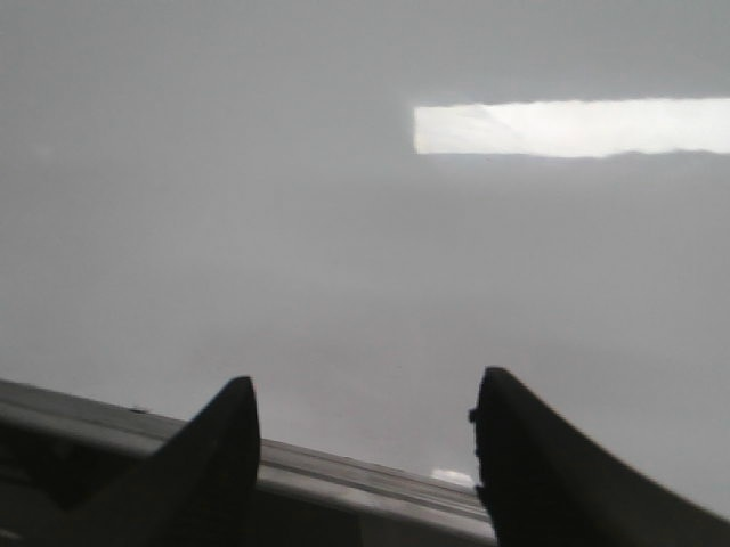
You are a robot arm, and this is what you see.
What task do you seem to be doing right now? No clear task; nothing is being held
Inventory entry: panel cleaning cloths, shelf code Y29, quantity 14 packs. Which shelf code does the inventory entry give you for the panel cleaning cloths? The shelf code is Y29.
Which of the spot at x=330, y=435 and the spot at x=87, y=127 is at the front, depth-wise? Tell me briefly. That would be the spot at x=330, y=435.
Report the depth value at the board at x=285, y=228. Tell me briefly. Its depth is about 29.2 cm.
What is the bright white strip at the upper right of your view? A reflection of light
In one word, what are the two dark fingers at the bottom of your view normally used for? Gripping
